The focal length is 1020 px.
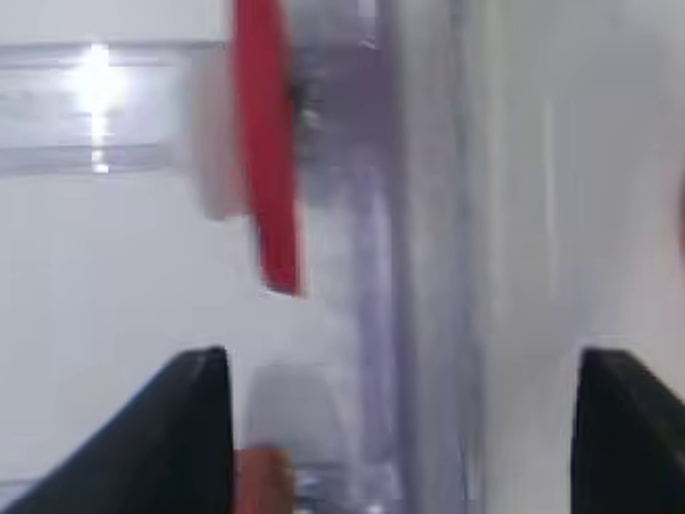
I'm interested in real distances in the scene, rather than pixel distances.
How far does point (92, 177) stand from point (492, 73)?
4.56 inches

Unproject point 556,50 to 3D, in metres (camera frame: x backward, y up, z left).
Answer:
(-0.281, 0.058, -0.060)

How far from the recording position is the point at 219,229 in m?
0.296

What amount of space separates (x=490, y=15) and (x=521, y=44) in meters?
0.013

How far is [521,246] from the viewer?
0.980ft

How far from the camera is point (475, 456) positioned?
0.319m

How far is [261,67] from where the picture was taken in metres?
0.209

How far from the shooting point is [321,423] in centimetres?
31.7

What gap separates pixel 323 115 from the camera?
0.286 m

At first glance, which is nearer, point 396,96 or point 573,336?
point 396,96

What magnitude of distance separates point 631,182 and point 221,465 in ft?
0.674

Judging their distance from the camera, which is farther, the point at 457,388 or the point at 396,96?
the point at 457,388

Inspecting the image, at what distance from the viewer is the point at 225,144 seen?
0.287 meters

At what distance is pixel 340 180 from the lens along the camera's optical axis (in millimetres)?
292

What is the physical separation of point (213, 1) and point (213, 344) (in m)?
0.100

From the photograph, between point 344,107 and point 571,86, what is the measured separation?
65 millimetres

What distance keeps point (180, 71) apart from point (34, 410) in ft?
0.362

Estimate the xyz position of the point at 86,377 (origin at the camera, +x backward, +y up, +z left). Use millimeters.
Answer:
(-309, -35, 75)

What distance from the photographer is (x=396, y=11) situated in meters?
0.275

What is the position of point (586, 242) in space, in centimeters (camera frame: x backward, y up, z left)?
(-29.9, 0.4, -7.2)
